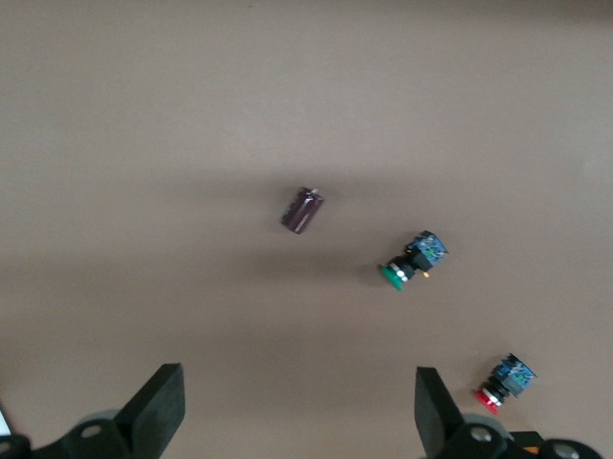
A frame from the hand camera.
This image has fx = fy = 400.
Operator: can u tell if the dark cylinder near (302, 209) is left or right of gripper
Robot: Left.
Operator: Along the gripper's pointing direction, how far is the fingertip plane from the dark cylinder near (302, 209)?
Robot: 12.0 inches.
Operator: In the gripper's camera frame: up or down to point at the dark cylinder near (302, 209)?
Robot: Up.
